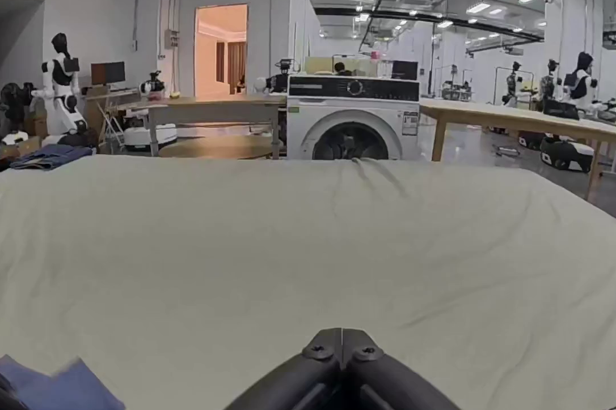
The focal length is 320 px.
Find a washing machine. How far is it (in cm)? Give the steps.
Position in the image: (339, 116)
Endpoints: (287, 116), (418, 118)
Size in the image = sqrt((418 - 287)**2 + (118 - 116)**2) = 131 px
Actual size ~ 57.9 cm
Distance = focal length * actual size / size in the image = 320 * 57.9 / 131 = 141.4 cm
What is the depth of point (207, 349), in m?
0.28
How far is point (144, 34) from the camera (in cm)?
485.4
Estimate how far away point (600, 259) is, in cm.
44.7
